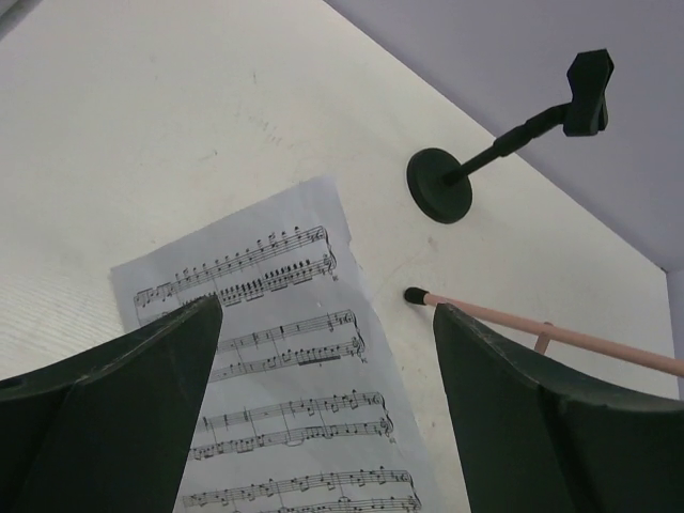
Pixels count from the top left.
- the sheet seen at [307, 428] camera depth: 273 millimeters
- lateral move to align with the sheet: 16 millimeters left
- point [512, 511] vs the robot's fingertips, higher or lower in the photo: lower
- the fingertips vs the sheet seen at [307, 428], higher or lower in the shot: higher
